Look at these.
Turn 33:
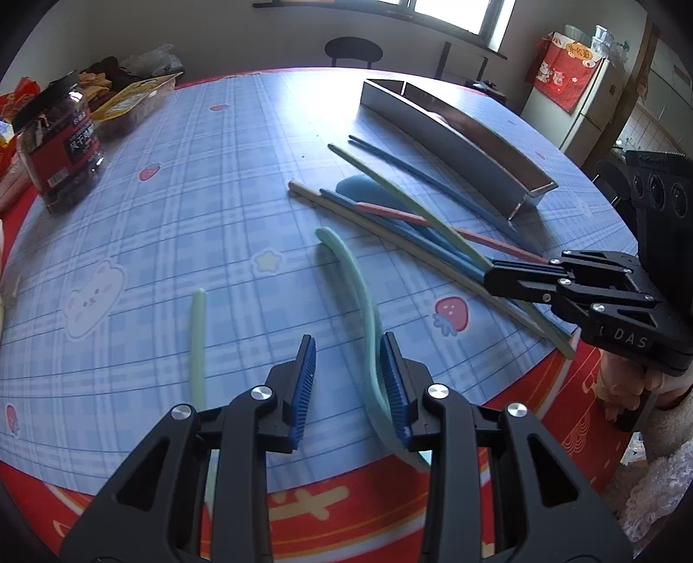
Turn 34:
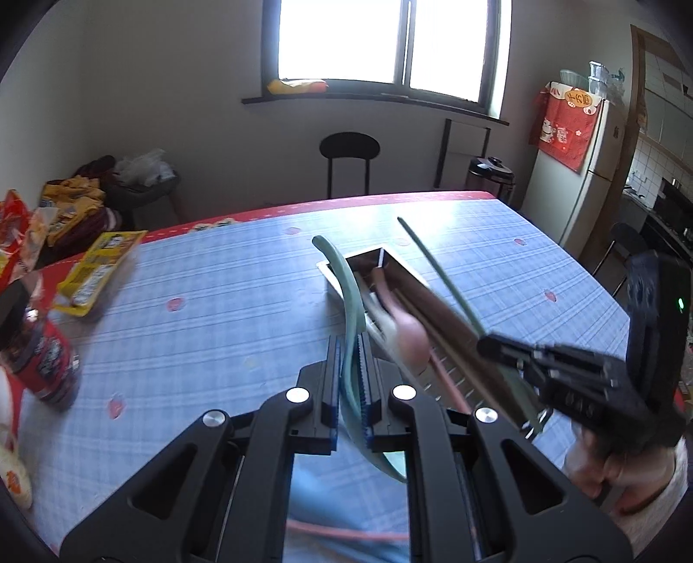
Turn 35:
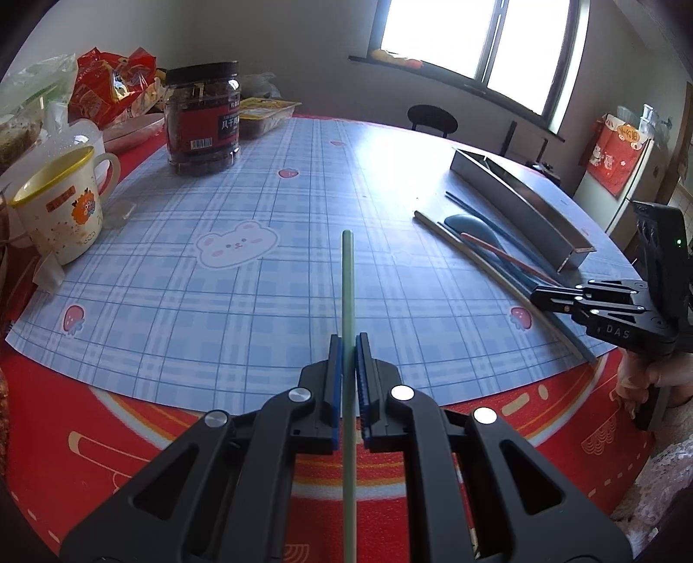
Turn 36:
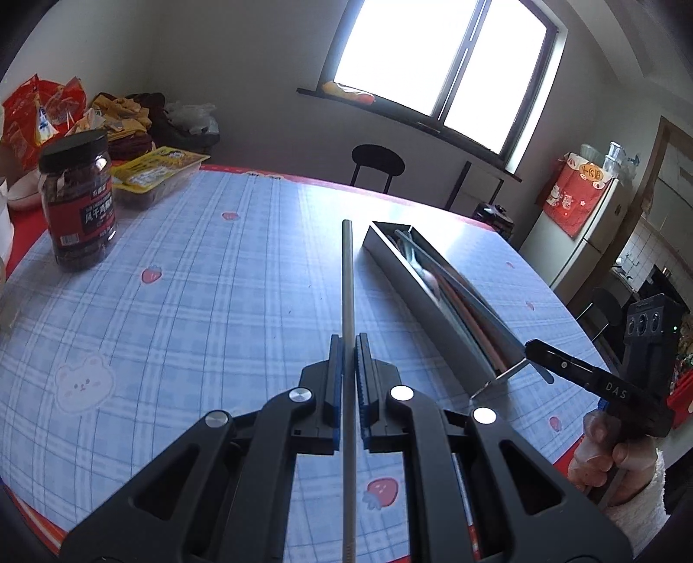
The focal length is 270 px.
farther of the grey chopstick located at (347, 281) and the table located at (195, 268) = the table
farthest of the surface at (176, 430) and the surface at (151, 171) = the surface at (151, 171)
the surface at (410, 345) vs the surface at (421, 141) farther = the surface at (421, 141)
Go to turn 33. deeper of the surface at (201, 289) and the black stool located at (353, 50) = the black stool located at (353, 50)
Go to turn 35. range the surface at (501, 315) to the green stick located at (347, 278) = 14 centimetres
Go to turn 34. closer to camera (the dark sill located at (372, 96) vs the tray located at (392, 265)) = the tray
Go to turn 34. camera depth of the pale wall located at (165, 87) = 68 centimetres
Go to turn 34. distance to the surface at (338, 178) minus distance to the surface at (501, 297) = 87 centimetres
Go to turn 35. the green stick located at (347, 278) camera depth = 14 centimetres
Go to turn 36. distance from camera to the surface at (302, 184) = 53 centimetres
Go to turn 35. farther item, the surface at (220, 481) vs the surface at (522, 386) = the surface at (522, 386)
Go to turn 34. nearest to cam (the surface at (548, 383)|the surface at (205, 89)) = the surface at (548, 383)
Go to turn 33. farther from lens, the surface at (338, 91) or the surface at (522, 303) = the surface at (338, 91)
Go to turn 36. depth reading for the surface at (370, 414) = 7 centimetres
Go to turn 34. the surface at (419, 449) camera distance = 6 centimetres
